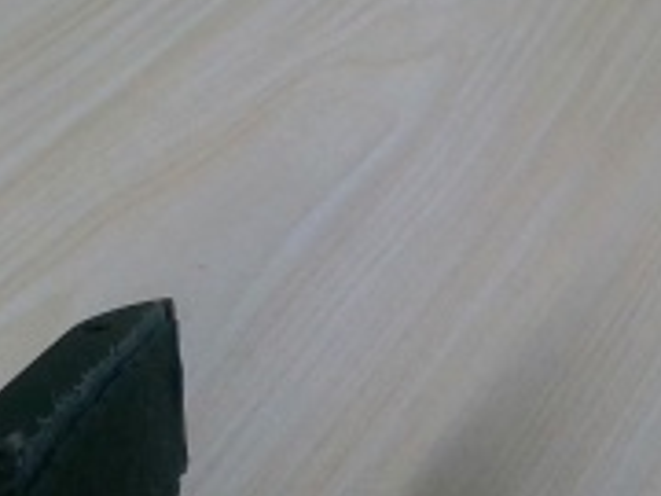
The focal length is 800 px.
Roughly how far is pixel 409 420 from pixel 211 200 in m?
0.070

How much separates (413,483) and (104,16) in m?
0.146

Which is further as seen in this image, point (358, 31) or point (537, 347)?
point (358, 31)

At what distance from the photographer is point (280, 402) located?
16.6 centimetres

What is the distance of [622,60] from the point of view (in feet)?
0.702

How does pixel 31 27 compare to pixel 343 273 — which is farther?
pixel 31 27

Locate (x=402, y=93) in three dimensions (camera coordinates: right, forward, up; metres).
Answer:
(0.019, 0.207, 0.039)

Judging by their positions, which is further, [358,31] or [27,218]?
[358,31]

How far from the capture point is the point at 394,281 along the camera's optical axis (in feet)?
0.589

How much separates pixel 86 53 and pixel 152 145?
35 millimetres

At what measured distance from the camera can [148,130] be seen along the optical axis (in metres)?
0.201

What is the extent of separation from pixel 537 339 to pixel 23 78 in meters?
0.141

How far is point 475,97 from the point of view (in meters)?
0.207

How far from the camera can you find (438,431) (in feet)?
0.532

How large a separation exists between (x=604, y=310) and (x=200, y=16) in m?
0.130

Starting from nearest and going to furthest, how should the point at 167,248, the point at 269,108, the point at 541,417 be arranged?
the point at 541,417 < the point at 167,248 < the point at 269,108

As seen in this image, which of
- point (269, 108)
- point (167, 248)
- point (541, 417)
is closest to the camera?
point (541, 417)

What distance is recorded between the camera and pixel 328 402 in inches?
6.51

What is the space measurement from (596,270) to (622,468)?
0.154 ft

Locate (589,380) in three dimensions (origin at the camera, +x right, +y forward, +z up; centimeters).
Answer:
(5.6, 16.7, -2.9)

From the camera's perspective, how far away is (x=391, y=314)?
0.176 meters

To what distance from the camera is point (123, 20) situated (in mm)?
220

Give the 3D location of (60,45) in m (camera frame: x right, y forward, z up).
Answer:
(-0.068, 0.215, 0.051)
